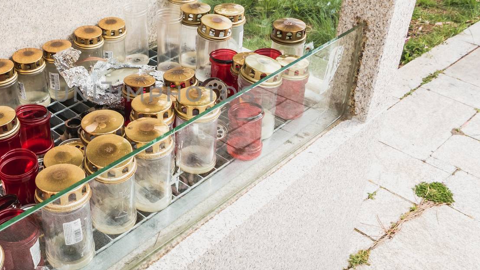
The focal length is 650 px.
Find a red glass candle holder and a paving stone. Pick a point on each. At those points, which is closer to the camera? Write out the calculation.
Red glass candle holder: pixel (20, 249), depth ≈ 86.3 cm
Paving stone: pixel (422, 123), depth ≈ 254.3 cm
Comparison: 86.3 < 254.3
Closer to the camera: red glass candle holder
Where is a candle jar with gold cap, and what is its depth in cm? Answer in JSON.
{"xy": [65, 217], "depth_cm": 87.7}
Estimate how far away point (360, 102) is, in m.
1.219
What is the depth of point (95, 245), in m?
0.947
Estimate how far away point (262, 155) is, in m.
1.144
